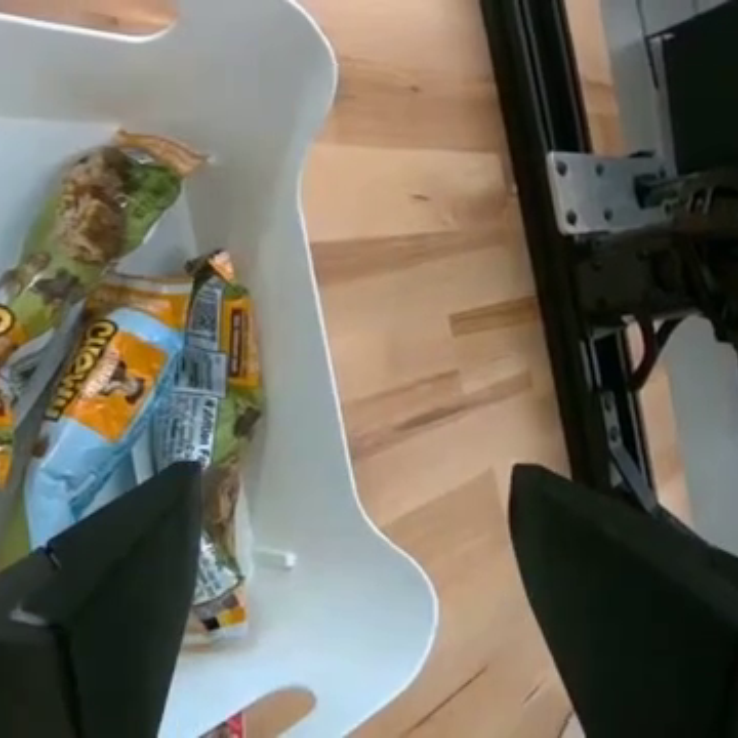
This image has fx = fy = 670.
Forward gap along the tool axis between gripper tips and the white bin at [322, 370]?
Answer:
It's 10.4 cm.
